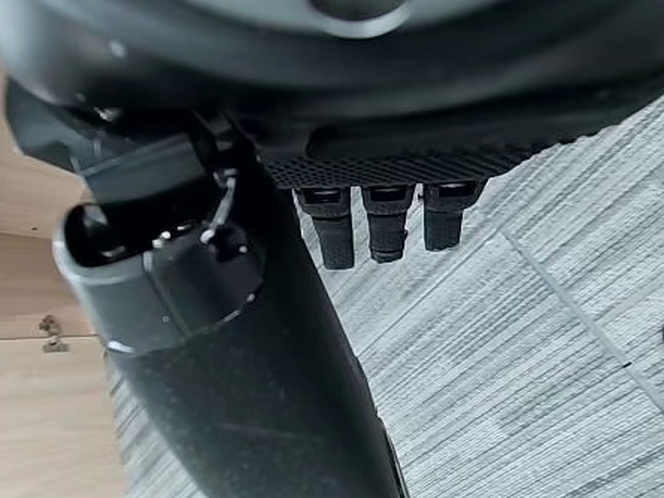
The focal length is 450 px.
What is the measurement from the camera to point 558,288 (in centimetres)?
56.6

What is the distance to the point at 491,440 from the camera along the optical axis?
0.59m

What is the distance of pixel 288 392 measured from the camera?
0.06 metres

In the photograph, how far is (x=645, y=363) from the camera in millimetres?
507

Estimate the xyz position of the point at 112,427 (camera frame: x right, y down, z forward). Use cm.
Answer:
(-53.7, 43.7, 107.8)

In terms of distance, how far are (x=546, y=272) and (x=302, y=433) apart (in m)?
0.59

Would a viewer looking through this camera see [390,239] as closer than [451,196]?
No

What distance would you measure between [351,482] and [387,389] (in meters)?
0.66

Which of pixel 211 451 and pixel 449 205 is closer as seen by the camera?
pixel 211 451

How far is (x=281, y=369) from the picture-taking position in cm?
5.9

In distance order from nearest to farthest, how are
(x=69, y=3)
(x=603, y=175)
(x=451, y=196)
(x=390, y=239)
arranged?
(x=69, y=3) → (x=451, y=196) → (x=390, y=239) → (x=603, y=175)

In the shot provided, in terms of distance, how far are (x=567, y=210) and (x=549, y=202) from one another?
0.03 meters

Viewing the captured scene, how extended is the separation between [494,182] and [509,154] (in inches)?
23.34

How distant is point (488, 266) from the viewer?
62.2cm

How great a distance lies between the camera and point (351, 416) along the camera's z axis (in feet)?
0.22

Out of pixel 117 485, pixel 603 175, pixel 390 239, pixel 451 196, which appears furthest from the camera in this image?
pixel 117 485

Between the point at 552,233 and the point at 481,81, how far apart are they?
58.9 cm

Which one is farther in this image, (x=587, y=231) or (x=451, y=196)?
(x=587, y=231)

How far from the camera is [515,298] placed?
59.5cm

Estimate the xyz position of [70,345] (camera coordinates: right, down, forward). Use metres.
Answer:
(-0.643, 0.239, 1.105)

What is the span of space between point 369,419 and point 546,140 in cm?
4.9

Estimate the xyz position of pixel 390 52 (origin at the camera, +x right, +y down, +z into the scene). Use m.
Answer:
(0.006, -0.020, 0.048)

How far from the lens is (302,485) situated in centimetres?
6.4
